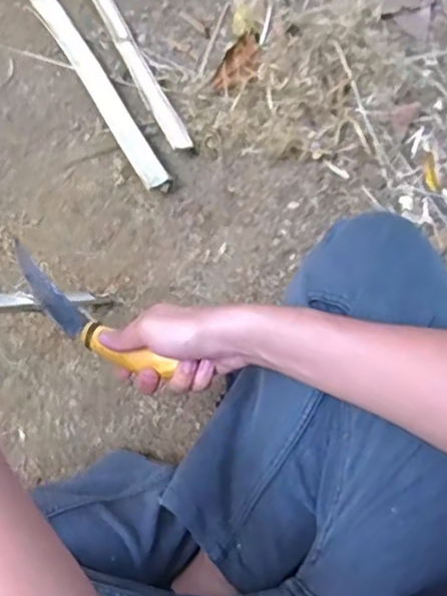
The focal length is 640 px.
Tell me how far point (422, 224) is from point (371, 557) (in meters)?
0.558

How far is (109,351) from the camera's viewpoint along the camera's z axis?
565 millimetres

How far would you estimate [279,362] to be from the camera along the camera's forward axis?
50.6 centimetres

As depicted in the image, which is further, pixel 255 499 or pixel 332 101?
pixel 332 101

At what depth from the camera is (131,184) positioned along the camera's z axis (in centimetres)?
91.8

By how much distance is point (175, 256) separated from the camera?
0.889 m

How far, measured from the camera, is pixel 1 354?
0.786 meters

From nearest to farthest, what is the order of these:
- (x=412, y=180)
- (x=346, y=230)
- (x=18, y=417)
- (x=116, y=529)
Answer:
(x=116, y=529) < (x=346, y=230) < (x=18, y=417) < (x=412, y=180)

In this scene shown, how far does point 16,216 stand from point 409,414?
2.014 feet

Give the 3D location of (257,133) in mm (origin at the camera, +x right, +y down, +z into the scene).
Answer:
(40, -219, 942)

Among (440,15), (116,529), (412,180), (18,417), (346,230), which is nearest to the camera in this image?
(116,529)

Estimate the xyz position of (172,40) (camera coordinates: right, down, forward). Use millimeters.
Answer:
(-86, -391, 1060)

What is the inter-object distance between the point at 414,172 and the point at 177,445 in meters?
0.532

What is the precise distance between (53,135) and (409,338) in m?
0.674

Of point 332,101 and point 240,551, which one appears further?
point 332,101

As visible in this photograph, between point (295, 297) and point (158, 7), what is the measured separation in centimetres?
66.3

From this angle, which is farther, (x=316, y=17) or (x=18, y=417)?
(x=316, y=17)

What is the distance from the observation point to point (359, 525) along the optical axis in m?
0.537

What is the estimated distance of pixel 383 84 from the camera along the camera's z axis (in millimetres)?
1036

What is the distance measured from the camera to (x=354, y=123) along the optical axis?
0.982 metres

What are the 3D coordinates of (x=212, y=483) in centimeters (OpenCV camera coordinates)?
(-1.0, 18.3, 61.0)

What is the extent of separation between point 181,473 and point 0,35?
2.557 ft

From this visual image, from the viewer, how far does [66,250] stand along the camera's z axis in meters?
0.855
